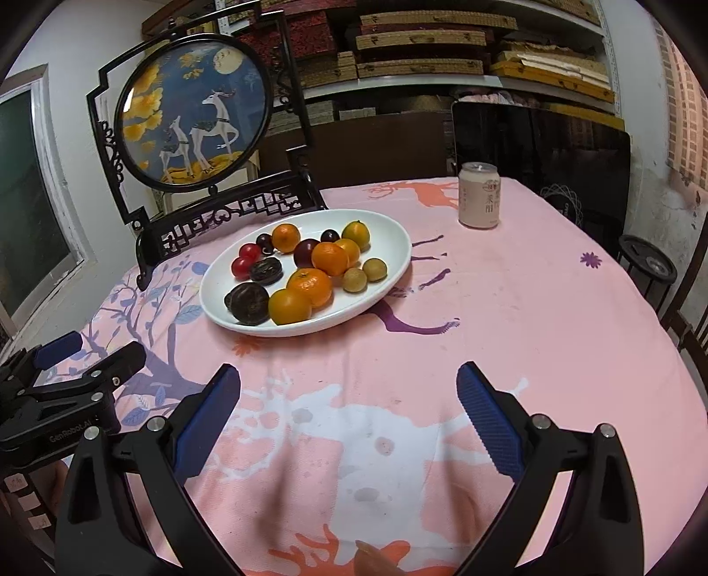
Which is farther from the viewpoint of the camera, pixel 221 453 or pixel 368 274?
pixel 368 274

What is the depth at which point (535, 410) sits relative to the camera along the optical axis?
5.82 inches

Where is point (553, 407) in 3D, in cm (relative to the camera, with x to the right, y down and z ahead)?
(14.8, 8.6, 14.4)

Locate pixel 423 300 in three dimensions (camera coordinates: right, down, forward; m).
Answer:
(0.073, 0.011, 0.264)

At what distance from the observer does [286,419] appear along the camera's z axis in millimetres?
184

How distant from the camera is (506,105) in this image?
751mm

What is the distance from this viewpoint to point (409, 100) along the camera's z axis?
0.951 m

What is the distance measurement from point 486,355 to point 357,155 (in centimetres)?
106.7

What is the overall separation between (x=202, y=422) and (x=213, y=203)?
18.50 inches

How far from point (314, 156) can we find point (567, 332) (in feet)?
3.780

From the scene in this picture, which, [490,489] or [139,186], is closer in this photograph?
[490,489]

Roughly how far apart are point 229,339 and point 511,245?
36.1cm

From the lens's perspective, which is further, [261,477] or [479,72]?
[479,72]

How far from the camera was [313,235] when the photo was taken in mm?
399

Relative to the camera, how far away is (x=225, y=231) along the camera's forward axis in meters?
0.508

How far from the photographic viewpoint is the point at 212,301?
0.924ft

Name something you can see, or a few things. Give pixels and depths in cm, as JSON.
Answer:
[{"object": "pale drink can", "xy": [479, 195], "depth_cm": 33.4}]

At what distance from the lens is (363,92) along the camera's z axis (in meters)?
0.969
